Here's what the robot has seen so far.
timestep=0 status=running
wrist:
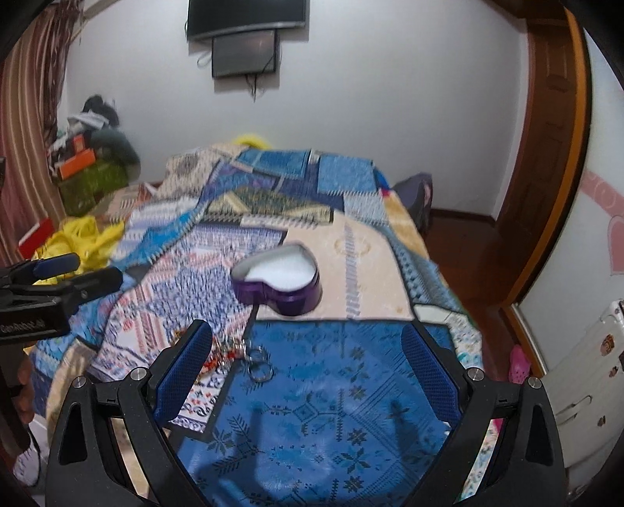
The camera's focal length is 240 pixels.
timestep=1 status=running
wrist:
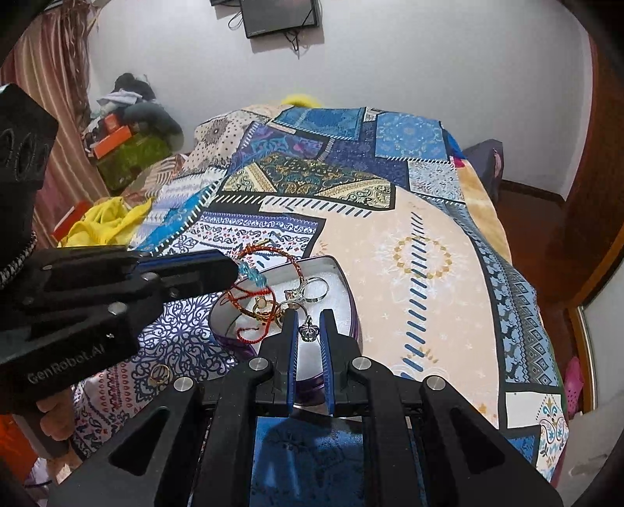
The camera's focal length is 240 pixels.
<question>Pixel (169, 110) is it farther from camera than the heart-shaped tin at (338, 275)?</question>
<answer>yes</answer>
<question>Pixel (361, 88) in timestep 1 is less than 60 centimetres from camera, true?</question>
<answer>no</answer>
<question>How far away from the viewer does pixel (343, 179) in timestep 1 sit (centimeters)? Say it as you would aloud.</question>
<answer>thirty-one centimetres</answer>
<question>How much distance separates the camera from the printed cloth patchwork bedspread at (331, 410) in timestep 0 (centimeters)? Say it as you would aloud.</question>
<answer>fifteen centimetres</answer>
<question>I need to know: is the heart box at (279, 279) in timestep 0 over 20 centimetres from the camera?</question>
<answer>yes</answer>
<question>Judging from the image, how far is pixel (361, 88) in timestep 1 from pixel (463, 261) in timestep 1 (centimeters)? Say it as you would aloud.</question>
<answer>one hundred twenty-nine centimetres</answer>
